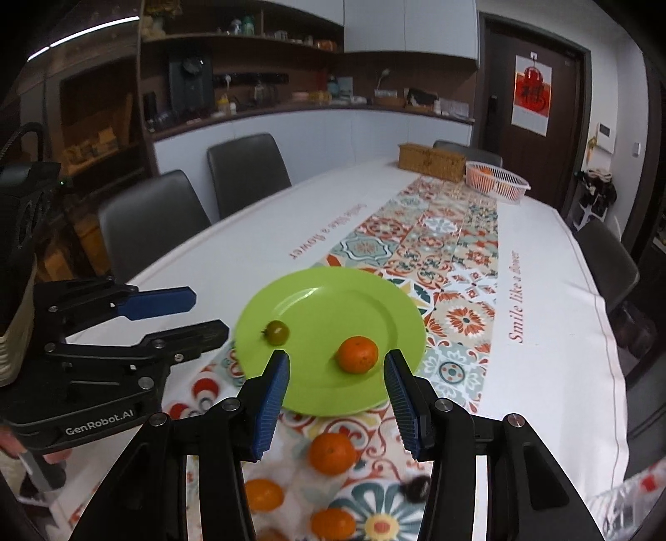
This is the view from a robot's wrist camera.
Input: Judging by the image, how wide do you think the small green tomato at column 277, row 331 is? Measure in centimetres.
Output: 2.9 cm.
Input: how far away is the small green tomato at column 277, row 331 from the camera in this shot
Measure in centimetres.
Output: 27.7 cm.
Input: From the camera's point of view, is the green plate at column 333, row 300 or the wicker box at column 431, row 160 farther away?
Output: The wicker box.
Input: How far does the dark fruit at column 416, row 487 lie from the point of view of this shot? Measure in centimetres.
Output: 15.4 cm.
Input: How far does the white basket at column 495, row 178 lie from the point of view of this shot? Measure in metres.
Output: 0.676 m.
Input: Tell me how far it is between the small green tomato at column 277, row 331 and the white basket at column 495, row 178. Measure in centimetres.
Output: 81.7 cm.
